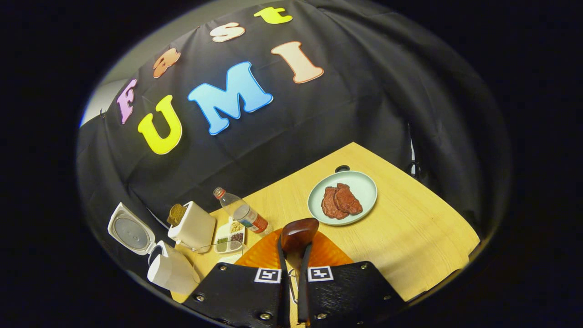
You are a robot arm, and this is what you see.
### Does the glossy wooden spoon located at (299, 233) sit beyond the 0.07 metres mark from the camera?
Yes

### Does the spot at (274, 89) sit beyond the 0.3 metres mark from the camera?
Yes

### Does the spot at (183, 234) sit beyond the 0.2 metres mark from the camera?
Yes

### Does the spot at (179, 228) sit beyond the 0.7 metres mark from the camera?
No

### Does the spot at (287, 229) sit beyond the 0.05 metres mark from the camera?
Yes

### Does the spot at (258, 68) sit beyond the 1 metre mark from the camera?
No

